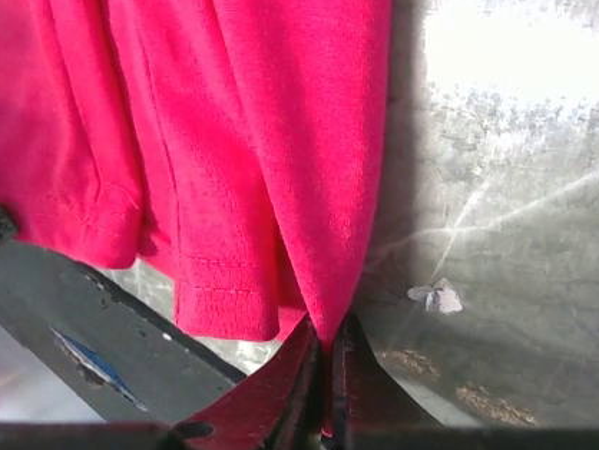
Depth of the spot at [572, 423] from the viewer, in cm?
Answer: around 11.1 cm
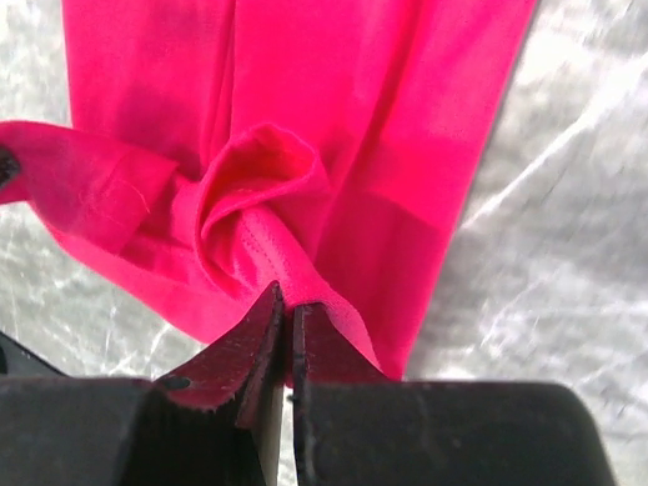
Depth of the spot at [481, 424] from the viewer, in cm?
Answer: around 3.3 cm
